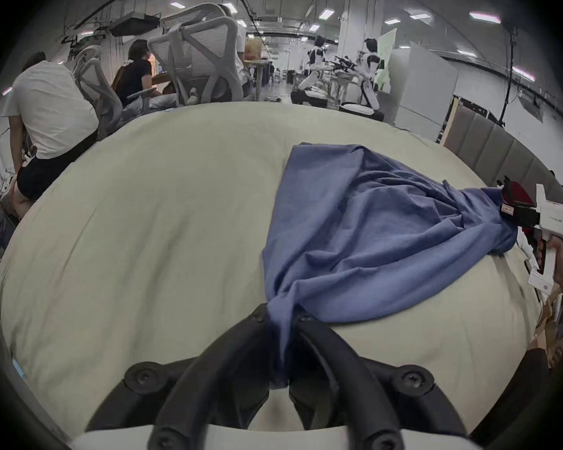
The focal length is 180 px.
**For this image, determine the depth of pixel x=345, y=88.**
2.716 meters

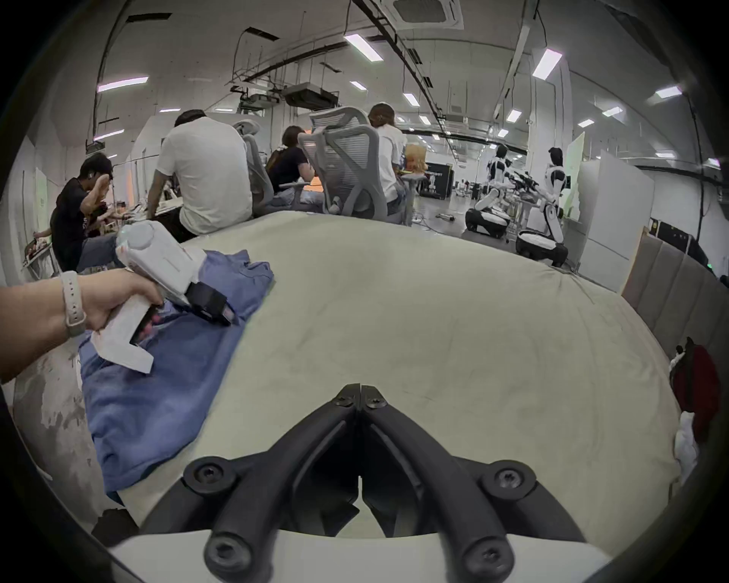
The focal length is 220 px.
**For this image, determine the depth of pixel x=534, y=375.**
0.253 meters

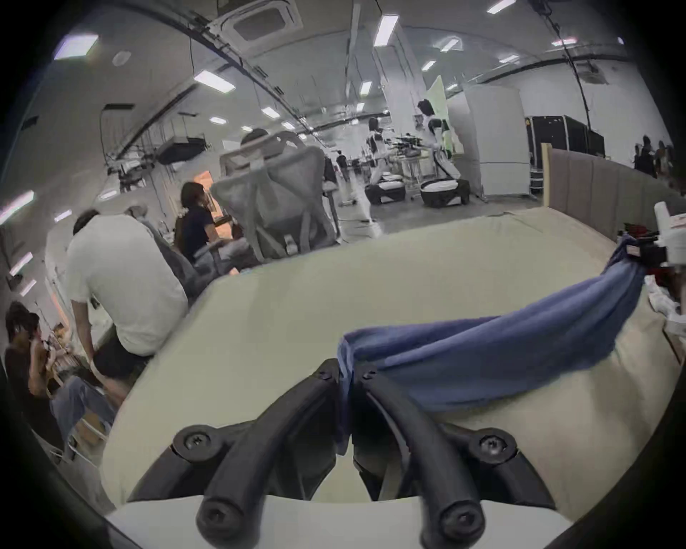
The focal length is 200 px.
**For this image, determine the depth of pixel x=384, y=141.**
2.801 meters

